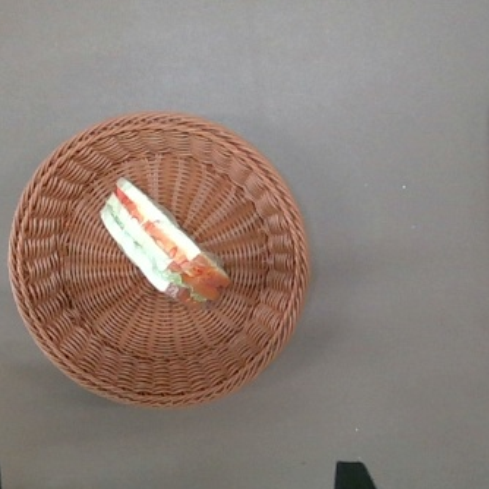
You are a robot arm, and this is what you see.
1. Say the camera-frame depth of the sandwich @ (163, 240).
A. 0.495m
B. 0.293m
A
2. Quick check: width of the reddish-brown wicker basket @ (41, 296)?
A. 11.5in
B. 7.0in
A
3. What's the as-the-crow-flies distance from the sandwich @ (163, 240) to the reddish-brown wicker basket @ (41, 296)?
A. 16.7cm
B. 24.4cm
A
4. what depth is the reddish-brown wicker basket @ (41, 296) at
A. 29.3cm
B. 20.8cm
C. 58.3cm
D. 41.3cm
C
